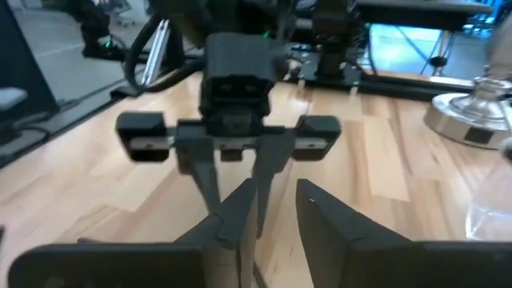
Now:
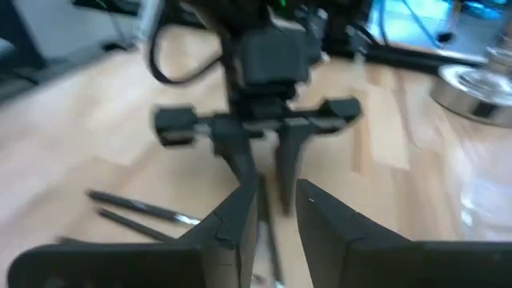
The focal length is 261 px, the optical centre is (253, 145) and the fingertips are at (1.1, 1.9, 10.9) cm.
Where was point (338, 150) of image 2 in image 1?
[335, 184]
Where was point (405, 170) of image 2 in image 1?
[405, 202]
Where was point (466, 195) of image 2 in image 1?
[466, 224]
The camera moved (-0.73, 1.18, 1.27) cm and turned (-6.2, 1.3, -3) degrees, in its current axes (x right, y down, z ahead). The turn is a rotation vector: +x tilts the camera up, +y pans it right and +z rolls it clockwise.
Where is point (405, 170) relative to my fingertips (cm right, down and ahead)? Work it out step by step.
Same point in image 1: (405, 202)
Lens distortion: small
Corrected for the turn = (405, 202) rotated by (6.2, -1.3, 3) degrees = (392, 180)
Parallax in x = 392 - 405 = -13 px
Pixels from centre = 392 - 253 = 139 px
Depth = (focal length × move right - pixels from centre × move ahead) / parallax = (261 × (-0.73) - 139 × 1.27) / (-13) = (-190.53 - 176.53) / (-13) = -367.06 / (-13) = 28.2 cm
Right of the camera = (x - centre x) × depth / focal length = (405 - 253) × 28.2 / 261 = 16.4 cm
Down from the camera = (y - centre y) × depth / focal length = (170 - 145) × 28.2 / 261 = 2.7 cm
Offset = (right, down, depth) - fingertips = (16.4, 2.7, 28.2) - (1.1, 1.9, 10.9) = (15.3, 0.8, 17.3) cm
Between the fingers? no
